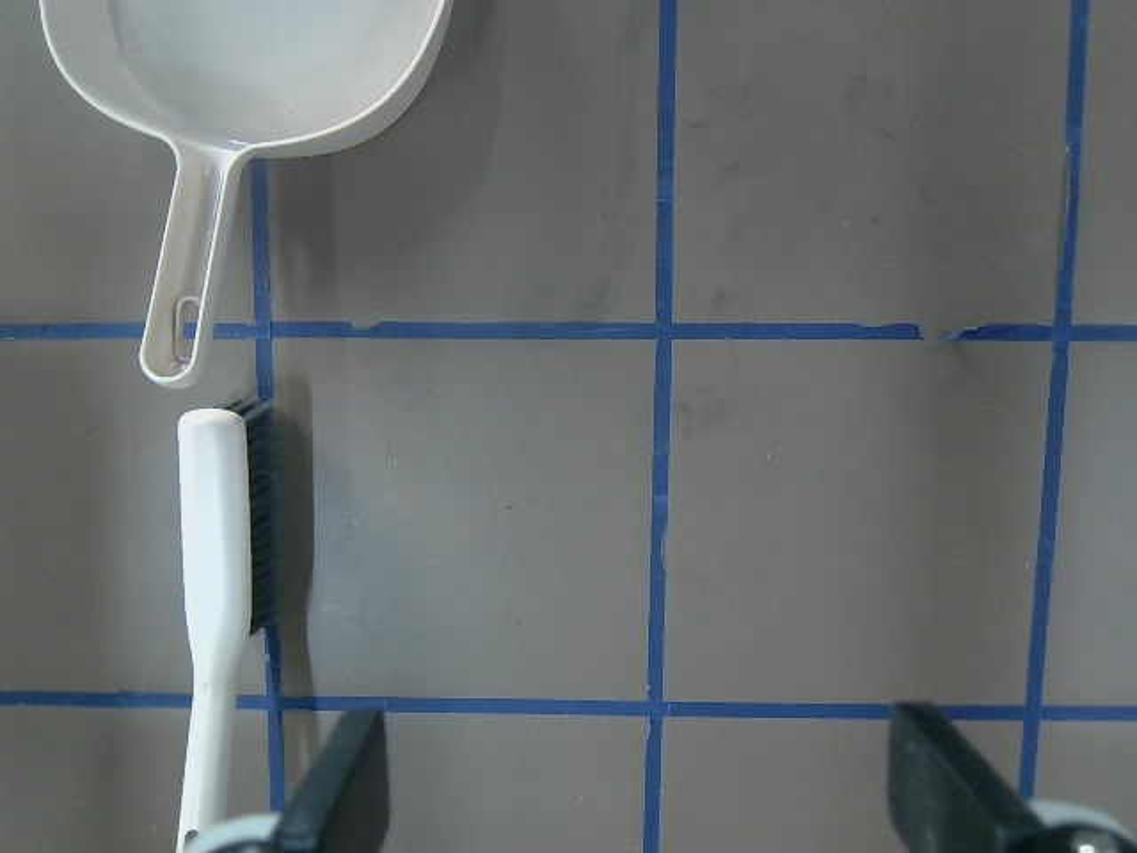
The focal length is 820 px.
What's the span of the dustpan handle located at (199, 223) along its longest direction?
(a) 0.071 meters
(b) 0.130 meters
(c) 0.238 meters
(d) 0.039 meters
(b)
Looking at this photo, what's the depth of the dustpan handle located at (199, 223)?
(a) 0.851 meters
(b) 1.613 meters
(c) 0.449 meters
(c)
Is the dustpan handle located at (199, 223)'s width under 0.06 meters?
(a) No
(b) Yes
(b)
